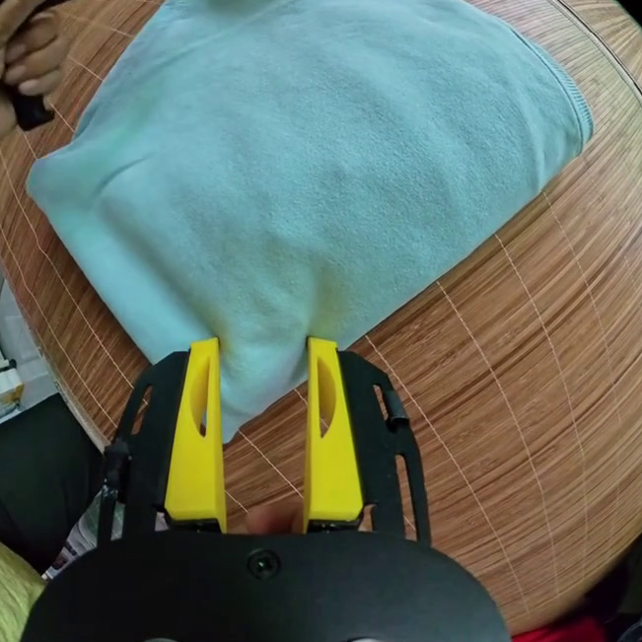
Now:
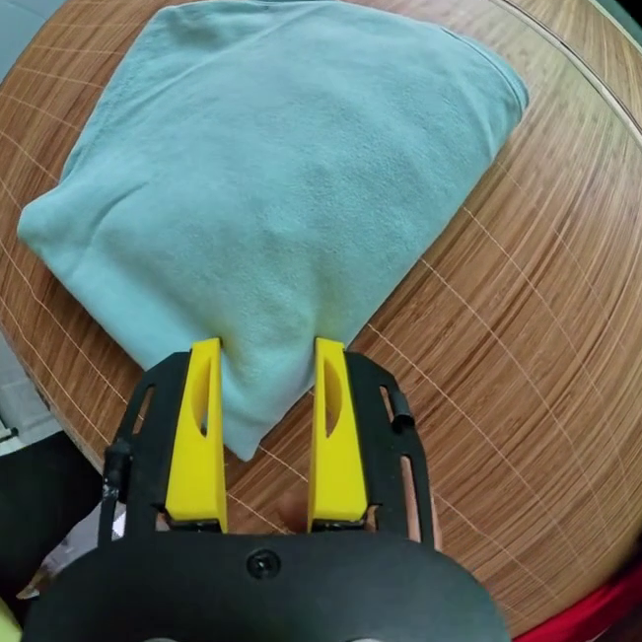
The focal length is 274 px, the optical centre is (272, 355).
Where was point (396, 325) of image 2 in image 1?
[394, 343]
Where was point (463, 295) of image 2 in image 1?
[471, 327]
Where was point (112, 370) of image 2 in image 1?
[106, 332]
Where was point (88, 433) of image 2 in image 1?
[77, 387]
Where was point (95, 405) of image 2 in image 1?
[87, 361]
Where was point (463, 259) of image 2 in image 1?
[480, 290]
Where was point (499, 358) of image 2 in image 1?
[492, 397]
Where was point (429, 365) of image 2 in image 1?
[419, 389]
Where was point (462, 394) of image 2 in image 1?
[445, 424]
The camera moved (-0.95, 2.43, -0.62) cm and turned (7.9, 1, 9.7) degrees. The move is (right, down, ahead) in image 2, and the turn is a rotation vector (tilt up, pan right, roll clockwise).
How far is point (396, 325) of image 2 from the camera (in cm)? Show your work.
In image 1: (394, 343)
Lens distortion: too large to triangulate
Depth by eye: about 18.8 cm
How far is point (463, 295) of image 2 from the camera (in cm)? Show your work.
In image 1: (471, 327)
Lens distortion: too large to triangulate
Depth by eye: about 17.1 cm
